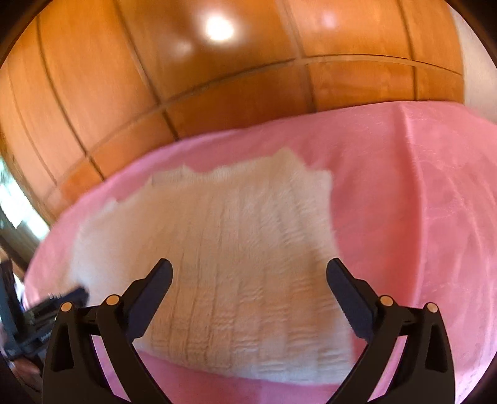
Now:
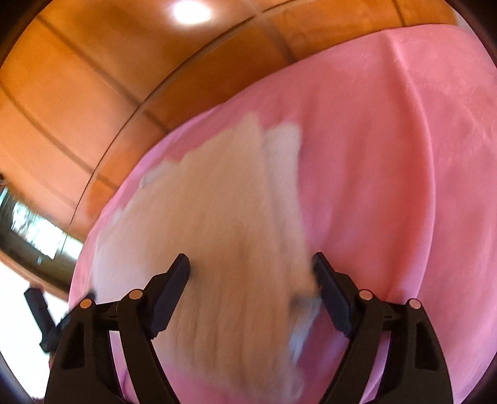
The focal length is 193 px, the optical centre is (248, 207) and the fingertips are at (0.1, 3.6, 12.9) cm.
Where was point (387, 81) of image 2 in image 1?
[396, 149]
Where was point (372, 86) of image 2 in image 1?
[385, 151]
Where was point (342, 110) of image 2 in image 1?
[361, 166]
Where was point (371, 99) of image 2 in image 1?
[383, 162]
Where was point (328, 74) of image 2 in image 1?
[350, 132]
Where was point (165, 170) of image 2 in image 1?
[185, 177]
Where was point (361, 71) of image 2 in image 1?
[377, 137]
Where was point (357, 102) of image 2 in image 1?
[373, 161]
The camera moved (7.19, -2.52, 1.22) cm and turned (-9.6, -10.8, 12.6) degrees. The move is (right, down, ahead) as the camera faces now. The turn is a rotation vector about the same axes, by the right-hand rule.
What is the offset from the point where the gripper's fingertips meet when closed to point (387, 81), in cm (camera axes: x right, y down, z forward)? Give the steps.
In image 1: (396, 149)
Lens distortion: too large to triangulate
Depth ≈ 14.3 cm
Right of the camera ≈ 16.2 cm
Down from the camera ≈ -14.7 cm
From the fingertips = (right, down, depth) - fingertips = (16.2, -14.7, 14.3) - (0.1, 3.6, 12.9) = (16.1, -18.3, 1.4) cm
If I closed now, would that point be between the fingertips? no
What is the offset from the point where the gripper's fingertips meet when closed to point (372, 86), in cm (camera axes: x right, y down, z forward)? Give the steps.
In image 1: (385, 151)
Lens distortion: too large to triangulate
Depth ≈ 15.3 cm
Right of the camera ≈ 14.2 cm
Down from the camera ≈ -13.8 cm
From the fingertips = (right, down, depth) - fingertips = (14.2, -13.8, 15.3) - (0.1, 3.6, 12.9) = (14.1, -17.4, 2.4) cm
If I closed now, would that point be between the fingertips? no
